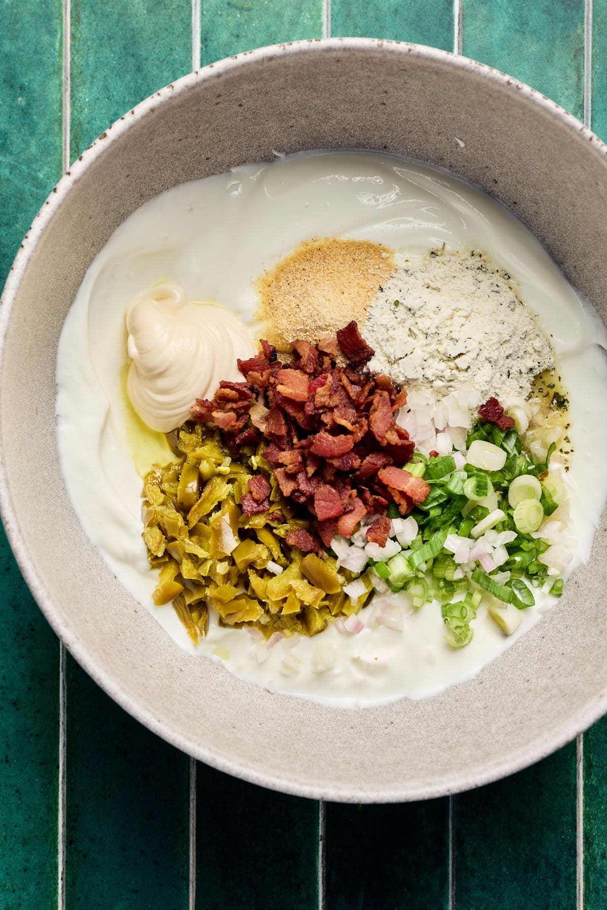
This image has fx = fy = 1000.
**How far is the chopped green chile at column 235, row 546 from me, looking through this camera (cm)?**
It's about 37.5cm away.

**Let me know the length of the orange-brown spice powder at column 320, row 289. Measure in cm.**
It measures roughly 5.7cm.

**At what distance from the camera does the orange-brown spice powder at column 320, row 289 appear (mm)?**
Around 378mm.

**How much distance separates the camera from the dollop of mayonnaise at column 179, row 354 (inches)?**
Estimated at 14.4in.

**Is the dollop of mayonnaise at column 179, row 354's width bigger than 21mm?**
Yes

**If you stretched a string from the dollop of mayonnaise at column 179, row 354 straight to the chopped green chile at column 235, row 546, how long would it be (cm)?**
Estimated: 7.5cm.

